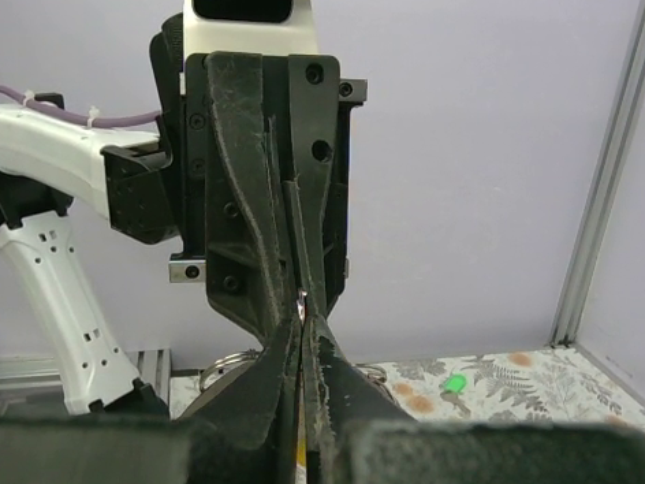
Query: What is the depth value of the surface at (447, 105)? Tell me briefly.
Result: Seen from the camera, the surface at (447, 105) lies at a depth of 81.2 cm.
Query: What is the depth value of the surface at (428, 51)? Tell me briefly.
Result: Seen from the camera, the surface at (428, 51) lies at a depth of 77.5 cm.
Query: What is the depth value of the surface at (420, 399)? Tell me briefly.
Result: Seen from the camera, the surface at (420, 399) lies at a depth of 78.8 cm.
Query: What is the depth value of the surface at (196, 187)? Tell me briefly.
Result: Seen from the camera, the surface at (196, 187) lies at a depth of 22.2 cm.
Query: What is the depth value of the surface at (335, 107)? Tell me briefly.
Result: Seen from the camera, the surface at (335, 107) lies at a depth of 20.9 cm.
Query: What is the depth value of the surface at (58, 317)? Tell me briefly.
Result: Seen from the camera, the surface at (58, 317) lies at a depth of 49.2 cm.
